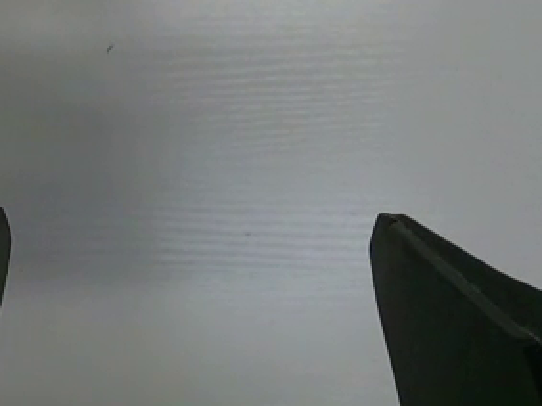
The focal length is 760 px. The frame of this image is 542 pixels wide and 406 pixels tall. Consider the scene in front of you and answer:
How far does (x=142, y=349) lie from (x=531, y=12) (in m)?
0.204

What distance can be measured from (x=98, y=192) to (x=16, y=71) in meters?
0.055

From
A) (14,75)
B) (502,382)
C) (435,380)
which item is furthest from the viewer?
(14,75)

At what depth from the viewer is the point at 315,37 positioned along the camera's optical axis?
0.283 m

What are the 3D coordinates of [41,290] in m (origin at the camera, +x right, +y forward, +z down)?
(-0.090, 0.293, 0.034)

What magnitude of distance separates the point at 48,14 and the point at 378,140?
0.443 ft

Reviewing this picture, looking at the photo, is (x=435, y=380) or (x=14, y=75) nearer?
(x=435, y=380)

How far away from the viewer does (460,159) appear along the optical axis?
31.1 cm

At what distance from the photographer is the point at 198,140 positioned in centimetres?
28.6

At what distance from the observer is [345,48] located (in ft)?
0.940

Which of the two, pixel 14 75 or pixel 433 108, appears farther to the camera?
pixel 433 108

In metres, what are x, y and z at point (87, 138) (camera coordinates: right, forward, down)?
(-0.069, 0.277, -0.024)

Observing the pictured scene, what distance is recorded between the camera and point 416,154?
306 millimetres

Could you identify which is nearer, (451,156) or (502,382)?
(502,382)

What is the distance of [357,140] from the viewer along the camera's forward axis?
29.9cm

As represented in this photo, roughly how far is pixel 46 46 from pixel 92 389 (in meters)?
0.141

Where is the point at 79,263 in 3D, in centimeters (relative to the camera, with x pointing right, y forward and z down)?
(-7.5, 29.3, 2.3)

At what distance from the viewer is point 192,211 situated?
295 mm

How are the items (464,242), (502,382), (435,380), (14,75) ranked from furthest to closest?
1. (464,242)
2. (14,75)
3. (435,380)
4. (502,382)

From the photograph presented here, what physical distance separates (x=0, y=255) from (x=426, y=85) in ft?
0.656

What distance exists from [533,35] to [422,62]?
0.046m

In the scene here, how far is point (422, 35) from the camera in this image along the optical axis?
29.1 cm

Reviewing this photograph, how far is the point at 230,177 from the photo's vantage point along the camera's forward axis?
29.4 centimetres
